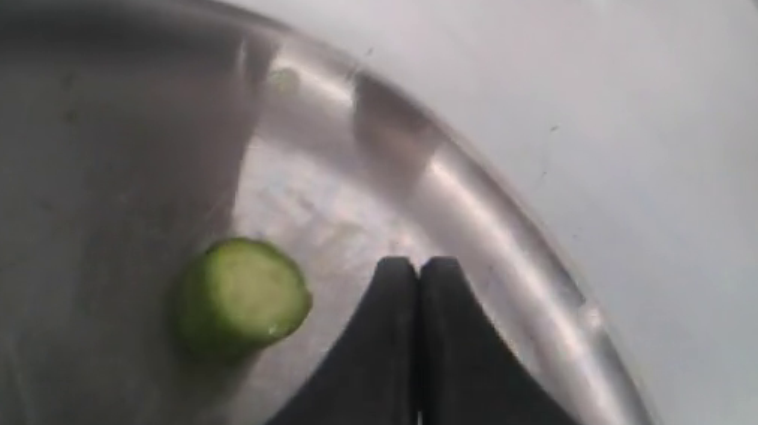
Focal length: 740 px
Operator: Estimate the green vegetable's real width, not how big it looks in the image.
Robot: around 2.8 cm
Operator: Work out how far the green vegetable is from the camera's viewpoint.
Robot: around 15.2 cm
